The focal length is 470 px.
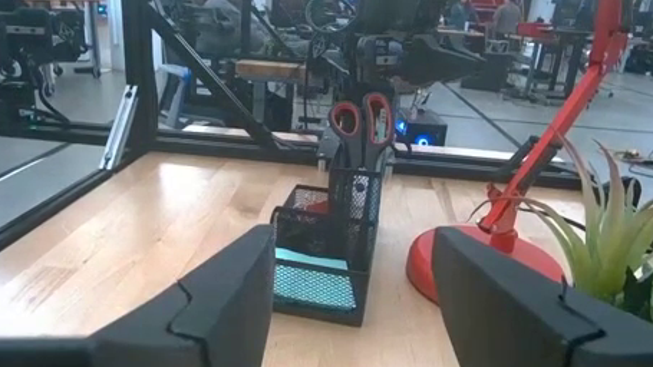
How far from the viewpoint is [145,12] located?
2.334 feet

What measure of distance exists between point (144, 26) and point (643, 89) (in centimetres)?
482.1

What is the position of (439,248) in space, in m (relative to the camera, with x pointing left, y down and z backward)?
(-0.025, 0.015, -0.106)

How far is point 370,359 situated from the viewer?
355 mm

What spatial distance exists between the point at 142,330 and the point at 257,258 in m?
0.030

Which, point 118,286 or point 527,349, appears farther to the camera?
point 118,286

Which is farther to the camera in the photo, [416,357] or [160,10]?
[160,10]

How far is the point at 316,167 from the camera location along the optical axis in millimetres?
758

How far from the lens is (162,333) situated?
60 millimetres

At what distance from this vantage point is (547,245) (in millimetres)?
556

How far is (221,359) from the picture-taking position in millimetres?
67

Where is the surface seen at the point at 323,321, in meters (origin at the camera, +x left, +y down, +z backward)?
(0.003, 0.116, -0.393)

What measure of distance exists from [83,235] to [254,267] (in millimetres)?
476

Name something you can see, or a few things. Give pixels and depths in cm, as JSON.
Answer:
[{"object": "organizer", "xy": [335, 248], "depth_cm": 47.6}]

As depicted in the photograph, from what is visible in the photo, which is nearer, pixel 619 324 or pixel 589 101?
pixel 619 324

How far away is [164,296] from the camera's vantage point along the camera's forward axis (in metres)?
0.071

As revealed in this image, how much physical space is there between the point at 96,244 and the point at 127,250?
35 mm

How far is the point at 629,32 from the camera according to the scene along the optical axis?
0.468 m
